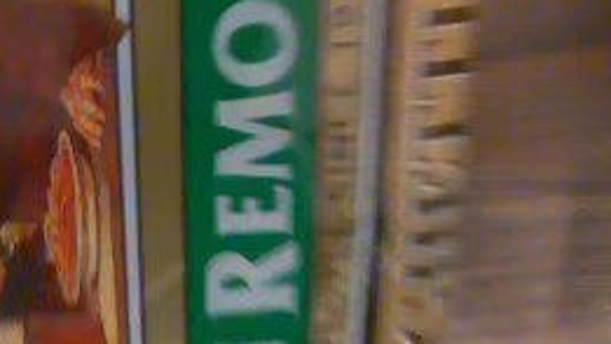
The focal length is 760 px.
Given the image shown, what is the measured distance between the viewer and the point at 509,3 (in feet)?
0.33

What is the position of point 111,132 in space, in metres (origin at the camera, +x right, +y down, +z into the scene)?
(-0.018, -0.004, 0.068)

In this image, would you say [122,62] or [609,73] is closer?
[122,62]

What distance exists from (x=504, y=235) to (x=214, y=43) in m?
0.06

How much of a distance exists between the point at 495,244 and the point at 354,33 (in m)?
0.05

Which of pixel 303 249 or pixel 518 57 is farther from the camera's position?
pixel 518 57

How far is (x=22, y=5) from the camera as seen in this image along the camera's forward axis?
0.06m

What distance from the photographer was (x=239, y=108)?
2.74 inches

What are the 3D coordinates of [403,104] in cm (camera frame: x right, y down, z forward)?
(0.9, -0.7, 7.6)

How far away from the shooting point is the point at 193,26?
0.07m

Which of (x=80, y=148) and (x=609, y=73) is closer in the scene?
(x=80, y=148)

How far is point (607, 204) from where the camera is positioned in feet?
0.37

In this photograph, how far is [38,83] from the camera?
0.214ft

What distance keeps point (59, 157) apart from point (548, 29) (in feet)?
0.22

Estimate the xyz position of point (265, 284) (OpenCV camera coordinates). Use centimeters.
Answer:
(-0.4, 1.1, 7.6)

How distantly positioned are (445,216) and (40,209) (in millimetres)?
42

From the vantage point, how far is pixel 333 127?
7.3cm

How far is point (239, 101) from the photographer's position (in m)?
0.07

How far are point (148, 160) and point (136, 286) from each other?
13mm

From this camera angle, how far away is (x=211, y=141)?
7.0 cm

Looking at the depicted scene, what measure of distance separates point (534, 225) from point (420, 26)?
48 mm
